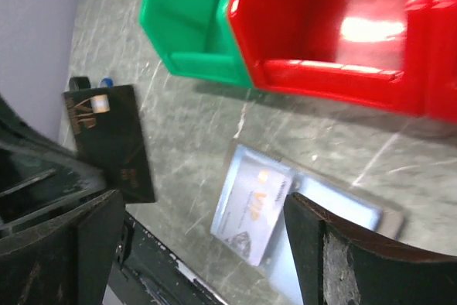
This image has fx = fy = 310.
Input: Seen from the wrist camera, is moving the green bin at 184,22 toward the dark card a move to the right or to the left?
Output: left
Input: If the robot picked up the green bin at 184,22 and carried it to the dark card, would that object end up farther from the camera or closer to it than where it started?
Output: closer
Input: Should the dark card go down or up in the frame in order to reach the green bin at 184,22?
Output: up
